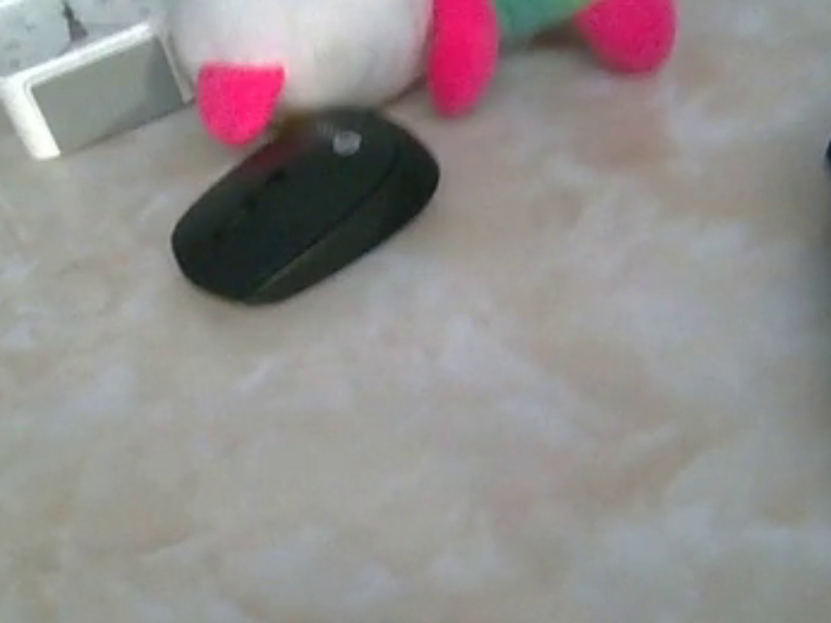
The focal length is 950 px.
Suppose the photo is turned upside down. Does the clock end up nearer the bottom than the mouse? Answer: yes
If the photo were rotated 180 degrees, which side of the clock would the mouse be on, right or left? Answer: left
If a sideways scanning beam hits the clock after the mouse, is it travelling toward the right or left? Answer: left
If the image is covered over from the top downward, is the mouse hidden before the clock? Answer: no
